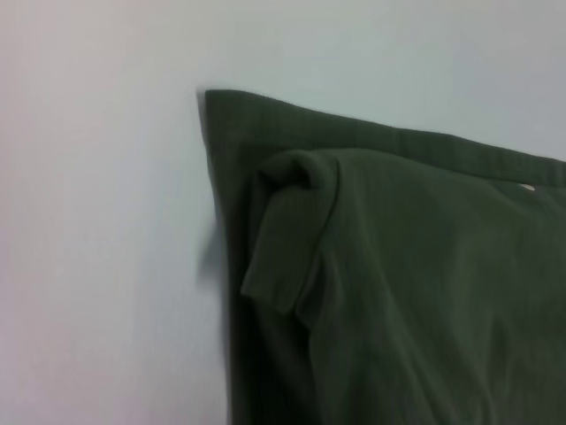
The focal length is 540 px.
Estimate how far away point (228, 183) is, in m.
0.192
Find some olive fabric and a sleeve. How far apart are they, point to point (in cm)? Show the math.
Olive fabric: pixel (398, 256), depth ≈ 19.6 cm
Sleeve: pixel (295, 185), depth ≈ 18.0 cm
Offset across the image ≈ 4.5 cm
Depth offset = 19.6 - 18.0 = 1.6 cm
Total distance = sqrt(offset across the image^2 + depth offset^2) = sqrt(4.5^2 + 1.6^2) = 4.8 cm
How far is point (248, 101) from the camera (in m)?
0.202
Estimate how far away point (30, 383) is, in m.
0.147
